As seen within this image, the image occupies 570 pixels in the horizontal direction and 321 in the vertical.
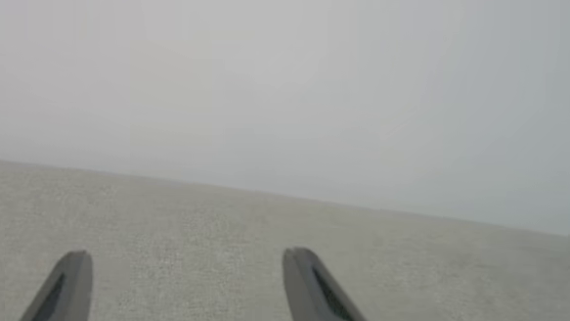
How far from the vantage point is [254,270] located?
11.83 inches

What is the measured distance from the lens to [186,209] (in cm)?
34.8

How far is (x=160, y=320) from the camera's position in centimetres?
25.1

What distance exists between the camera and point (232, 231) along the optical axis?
0.333m

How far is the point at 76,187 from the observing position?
35.2cm

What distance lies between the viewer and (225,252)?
31.1 centimetres

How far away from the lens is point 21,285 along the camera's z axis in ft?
0.827
